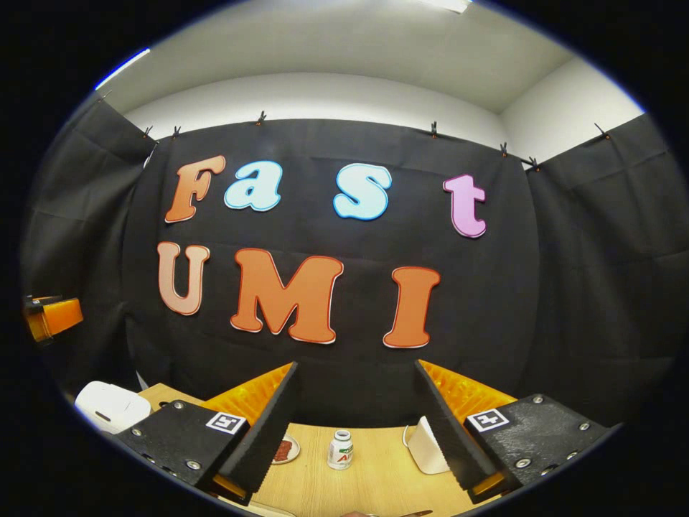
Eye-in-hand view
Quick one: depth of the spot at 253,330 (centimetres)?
70.0
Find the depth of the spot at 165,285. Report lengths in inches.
27.9
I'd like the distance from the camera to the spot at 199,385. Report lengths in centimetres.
68.6
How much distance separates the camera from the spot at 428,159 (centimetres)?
77.4
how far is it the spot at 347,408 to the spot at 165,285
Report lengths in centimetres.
88.0
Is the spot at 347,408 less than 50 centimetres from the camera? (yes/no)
no
